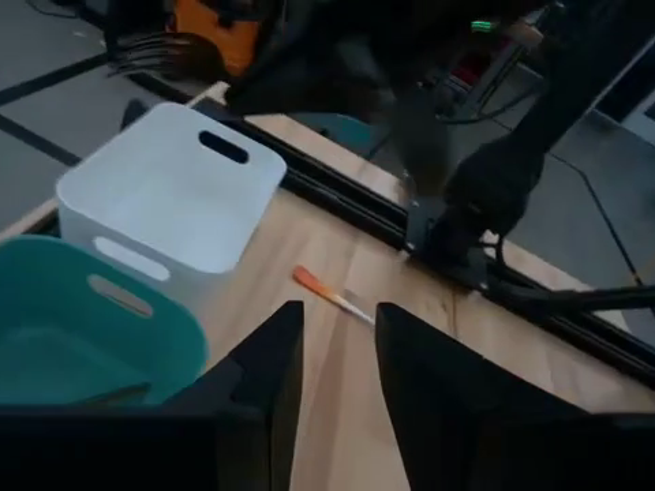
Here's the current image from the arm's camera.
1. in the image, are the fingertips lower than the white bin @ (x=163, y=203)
Yes.
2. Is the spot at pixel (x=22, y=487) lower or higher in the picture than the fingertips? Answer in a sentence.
In the picture, the spot at pixel (x=22, y=487) appears lower than the fingertips.
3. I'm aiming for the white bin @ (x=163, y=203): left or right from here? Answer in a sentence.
With the gripper as reference, the white bin @ (x=163, y=203) sits to the left.
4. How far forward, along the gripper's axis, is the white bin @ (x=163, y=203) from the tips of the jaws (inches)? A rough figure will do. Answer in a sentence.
In the gripper's forward direction, the gap from the tips to the white bin @ (x=163, y=203) measures 13 in.
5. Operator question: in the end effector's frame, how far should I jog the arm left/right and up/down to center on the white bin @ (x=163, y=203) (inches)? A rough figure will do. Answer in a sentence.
In the gripper frame, pointing the fingers straight at the white bin @ (x=163, y=203) calls for a shift of 6 in to the left and 2 in down.
